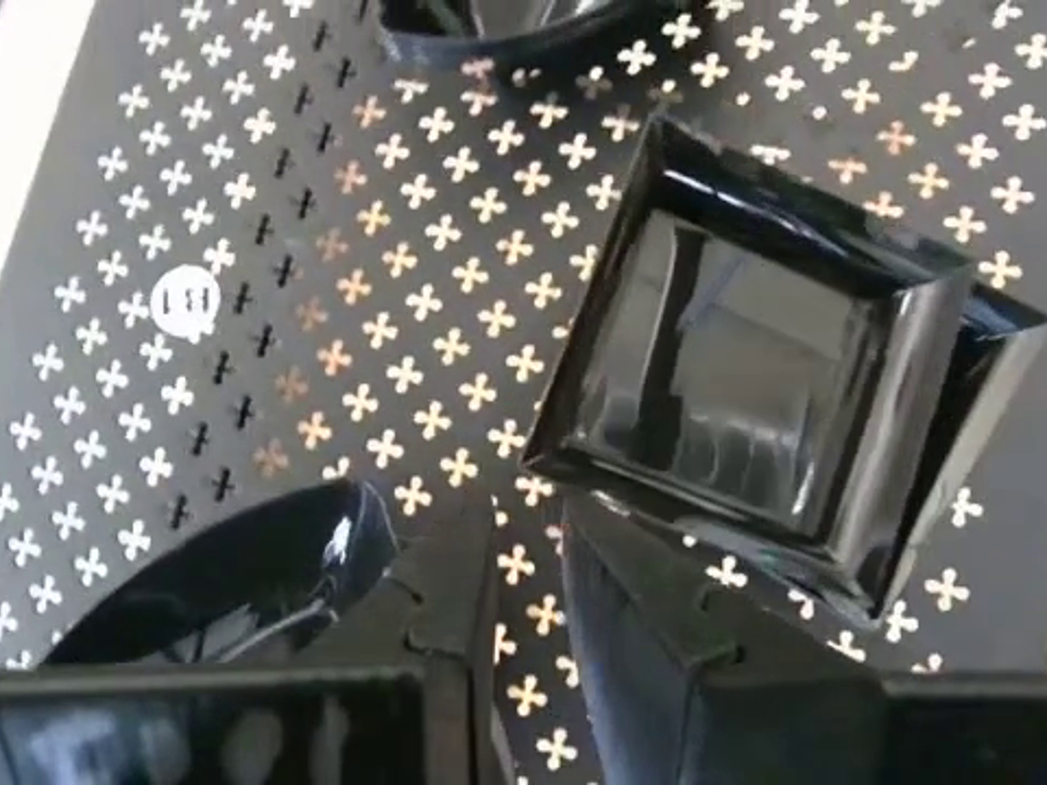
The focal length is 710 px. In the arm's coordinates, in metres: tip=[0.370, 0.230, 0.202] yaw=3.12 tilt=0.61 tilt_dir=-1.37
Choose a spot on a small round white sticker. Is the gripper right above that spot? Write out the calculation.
Small round white sticker: at (186, 302)
Spot straight below the gripper: (547, 533)
Gap right in the image ≈ -0.077 m
Gap up in the image ≈ 0.050 m
Image right, in the arm's axes = (cos(yaw), sin(yaw)) = (cos(3.12), sin(3.12)) = (-1.000, 0.022)
Image up, in the arm's axes = (-sin(yaw), cos(yaw)) = (-0.022, -1.000)
Move = gap right × image right + gap up × image up = -0.077 × (-1.000, 0.022) + 0.050 × (-0.022, -1.000) = (0.076, -0.052) m
New position = tip + move = (0.370, 0.230) + (0.076, -0.052) = (0.446, 0.178) m
Length of the move = √(0.076² + (-0.052)²) = 0.092 m
Lined up (within 0.02 m)? 0.092 ≥ 0.02, so no
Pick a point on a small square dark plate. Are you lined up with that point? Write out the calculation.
Small square dark plate: at (792, 367)
Spot straight below the gripper: (547, 533)
Gap right in the image ≈ 0.046 m
Gap up in the image ≈ 0.029 m
Image right, in the arm's axes = (cos(yaw), sin(yaw)) = (cos(3.12), sin(3.12)) = (-1.000, 0.022)
Image up, in the arm's axes = (-sin(yaw), cos(yaw)) = (-0.022, -1.000)
Move = gap right × image right + gap up × image up = 0.046 × (-1.000, 0.022) + 0.029 × (-0.022, -1.000) = (-0.047, -0.028) m
New position = tip + move = (0.370, 0.230) + (-0.047, -0.028) = (0.323, 0.202) m
Length of the move = √((-0.047)² + (-0.028)²) = 0.055 m
Lined up (within 0.02 m)? 0.055 ≥ 0.02, so no
